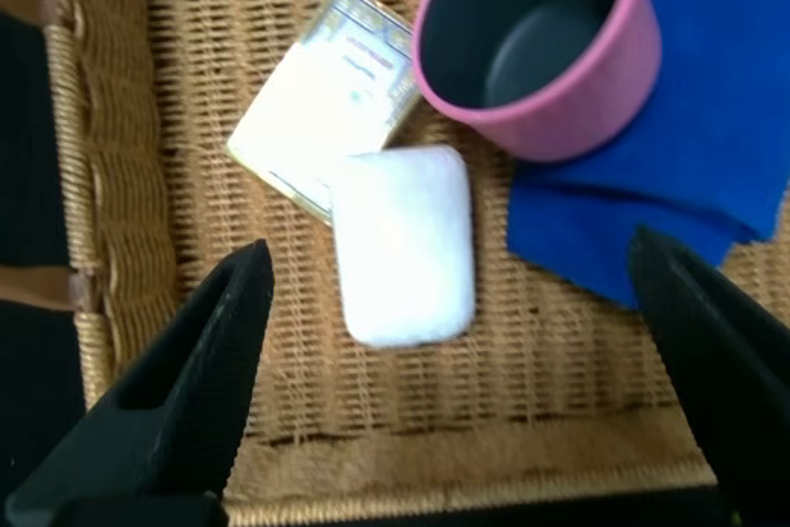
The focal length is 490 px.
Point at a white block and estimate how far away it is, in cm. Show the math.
Location: (400, 189)
Edges: (396, 151), (413, 344)
Apparent size = sqrt((413 - 396)^2 + (344 - 151)^2) = 194 px
Real size ≈ 8.7 cm
Depth = focal length * real size / apparent size = 490 * 8.7 / 194 = 22.0 cm
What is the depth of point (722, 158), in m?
0.181
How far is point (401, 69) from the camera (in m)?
0.219
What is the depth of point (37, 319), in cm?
25.0
